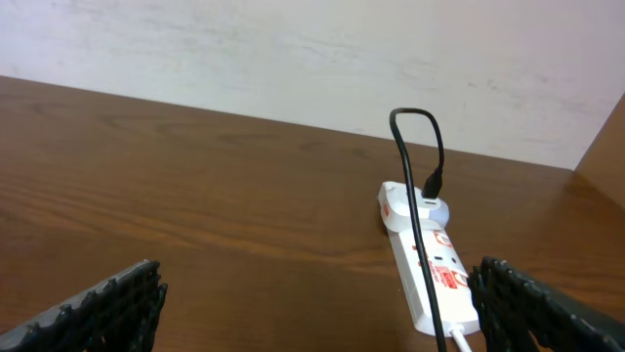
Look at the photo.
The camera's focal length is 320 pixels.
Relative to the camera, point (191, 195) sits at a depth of thirty-eight centimetres.
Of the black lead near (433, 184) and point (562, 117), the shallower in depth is the black lead near (433, 184).
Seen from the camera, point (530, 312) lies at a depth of seven centimetres.
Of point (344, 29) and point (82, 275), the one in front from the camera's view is point (82, 275).
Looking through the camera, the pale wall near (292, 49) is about fifty-five centimetres away.
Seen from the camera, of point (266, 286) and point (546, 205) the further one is point (546, 205).
